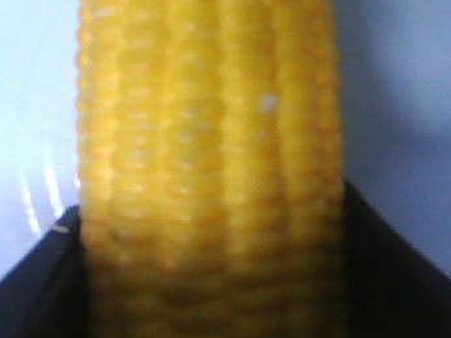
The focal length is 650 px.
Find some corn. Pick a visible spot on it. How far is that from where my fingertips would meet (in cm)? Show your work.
Where the fingertips would meet: at (221, 251), depth: about 11.7 cm
Corn: at (211, 119), depth: about 9.3 cm
Forward = object depth - fingertip depth = 9.3 - 11.7 = -2.4 cm
Right of the fingertips: about -0.2 cm
Down from the fingertips: about -2.6 cm
Total distance = sqrt(forward^2 + right^2 + down^2) = sqrt((-2.4)^2 + (-0.2)^2 + (-2.6)^2) = 3.5 cm
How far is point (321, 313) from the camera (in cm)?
7.7
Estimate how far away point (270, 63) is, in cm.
9.5
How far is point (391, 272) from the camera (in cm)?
8.9
